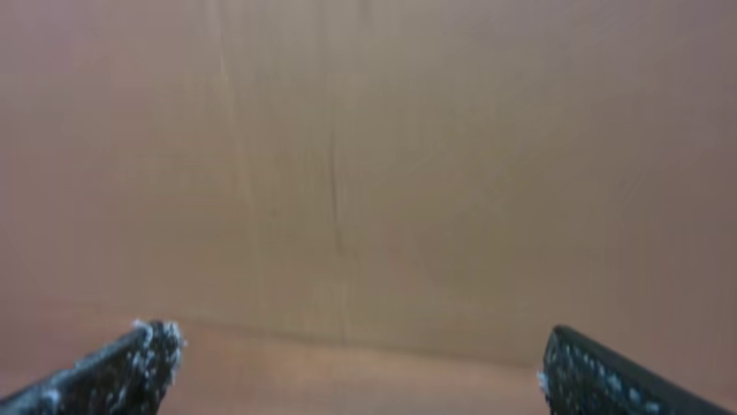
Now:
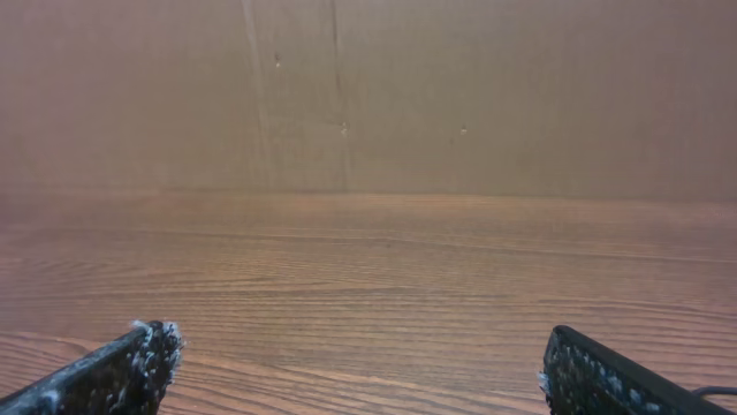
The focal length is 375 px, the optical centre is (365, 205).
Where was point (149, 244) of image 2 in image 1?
out of view
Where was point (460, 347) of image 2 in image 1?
out of view
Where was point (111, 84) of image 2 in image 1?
[105, 227]
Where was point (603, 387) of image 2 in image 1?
on the gripper
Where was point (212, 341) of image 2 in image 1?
out of view
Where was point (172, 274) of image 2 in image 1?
out of view
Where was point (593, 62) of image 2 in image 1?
[613, 259]
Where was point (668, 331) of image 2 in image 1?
out of view
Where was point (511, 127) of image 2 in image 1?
[523, 307]
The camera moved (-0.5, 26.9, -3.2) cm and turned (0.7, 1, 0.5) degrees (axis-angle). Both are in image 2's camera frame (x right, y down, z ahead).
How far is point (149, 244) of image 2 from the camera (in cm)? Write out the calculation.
Match in image 1: out of view, so can't triangulate
Estimated depth ≈ 53.4 cm
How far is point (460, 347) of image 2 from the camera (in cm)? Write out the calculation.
Match in image 1: out of view, so can't triangulate
Estimated depth ≈ 32.9 cm
